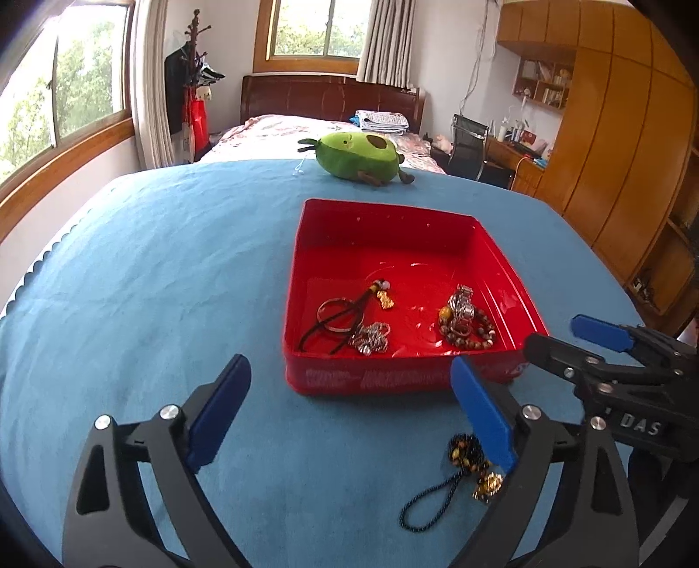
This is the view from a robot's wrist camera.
Determine whether the spot at [459, 102] is positioned at a distance of less than 4000mm from the camera.
[A] No
[B] Yes
-> [B] Yes
Give the depth of the spot at [283, 452] relative to the camera.
[A] 307mm
[B] 523mm
[C] 181mm
[D] 889mm
-> [C] 181mm
Pick the farther one: the spot at [574, 302] or the spot at [315, 377].
[A] the spot at [315, 377]
[B] the spot at [574, 302]
-> [B] the spot at [574, 302]
